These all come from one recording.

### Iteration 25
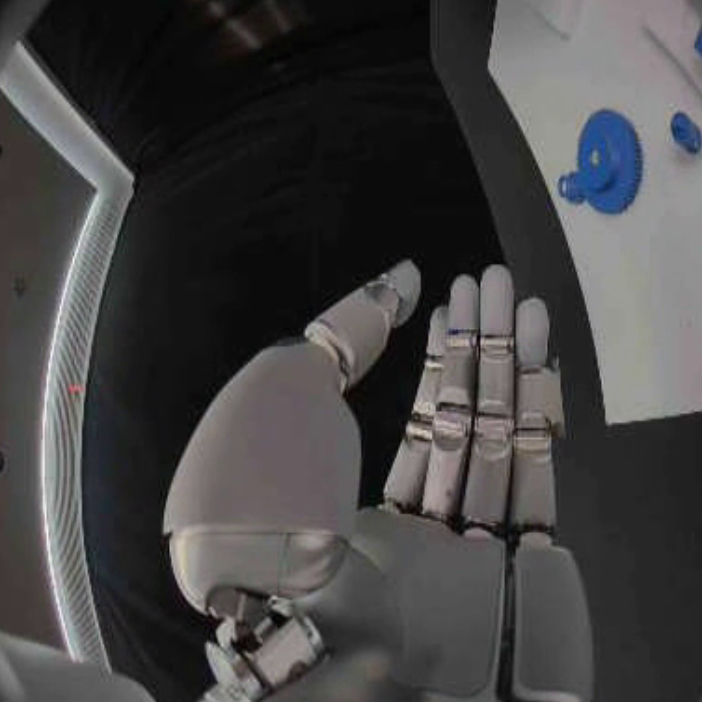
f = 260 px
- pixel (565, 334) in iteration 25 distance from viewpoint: 20 cm
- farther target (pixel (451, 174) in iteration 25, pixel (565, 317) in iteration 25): Pixel (451, 174) in iteration 25

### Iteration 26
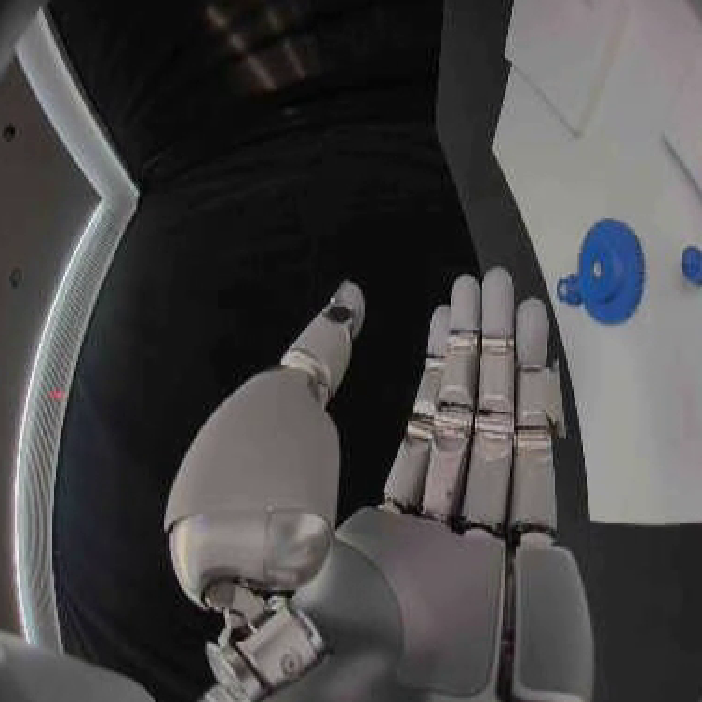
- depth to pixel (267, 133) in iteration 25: 90 cm
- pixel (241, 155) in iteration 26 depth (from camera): 109 cm
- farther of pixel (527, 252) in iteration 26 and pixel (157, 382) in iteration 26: Pixel (157, 382) in iteration 26
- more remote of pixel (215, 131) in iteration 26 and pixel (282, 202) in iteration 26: Pixel (215, 131) in iteration 26
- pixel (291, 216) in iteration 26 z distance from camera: 87 cm
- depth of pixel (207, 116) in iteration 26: 101 cm
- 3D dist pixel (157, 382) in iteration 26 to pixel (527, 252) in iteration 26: 106 cm
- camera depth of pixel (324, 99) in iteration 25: 86 cm
